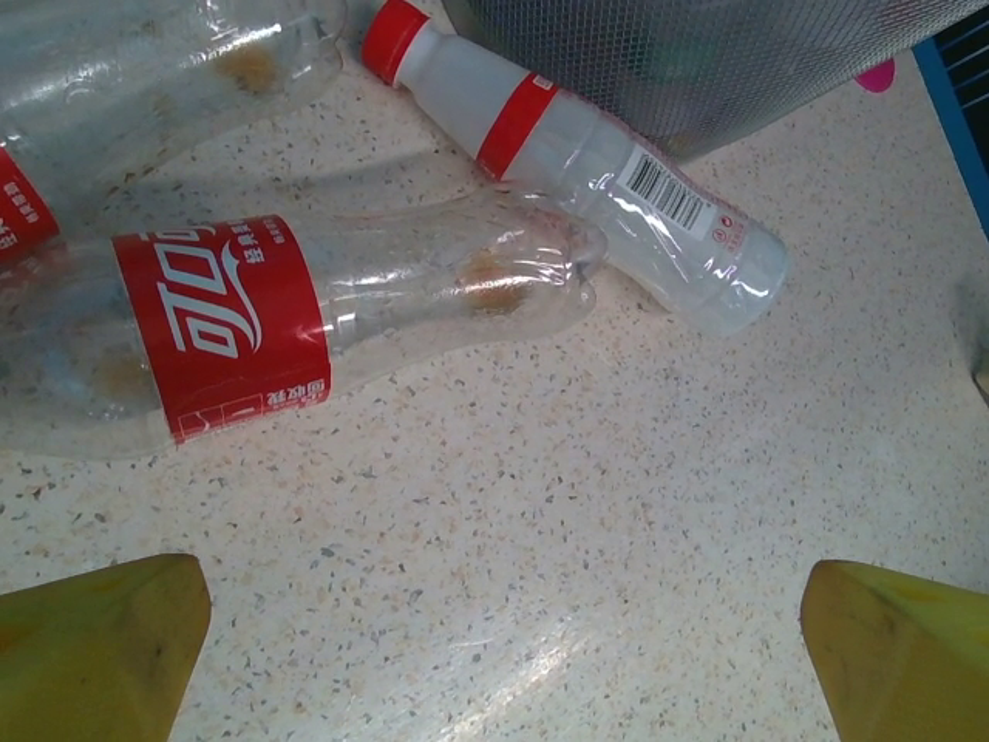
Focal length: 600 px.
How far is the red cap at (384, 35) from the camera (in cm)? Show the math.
Actual size ≈ 1.6 cm
Endpoints: (371, 28), (407, 48)
Size in the image = √((407 - 371)² + (48 - 28)²) = 41 px
Depth = focal length · actual size / size in the image = 600 · 1.6 / 41 = 23.4 cm
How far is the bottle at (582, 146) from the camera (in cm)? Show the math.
Actual size ≈ 4.1 cm
Endpoints: (549, 192), (607, 114)
Size in the image = √((607 - 549)² + (192 - 114)²) = 97 px
Depth = focal length · actual size / size in the image = 600 · 4.1 / 97 = 25.4 cm
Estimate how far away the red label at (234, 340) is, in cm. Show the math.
Actual size ≈ 5.5 cm
Endpoints: (201, 226), (257, 416)
Size in the image = √((257 - 201)² + (416 - 226)²) = 198 px
Depth = focal length · actual size / size in the image = 600 · 5.5 / 198 = 16.7 cm
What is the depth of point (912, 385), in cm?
40.9
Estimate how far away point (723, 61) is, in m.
0.230
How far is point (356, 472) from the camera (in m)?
0.228
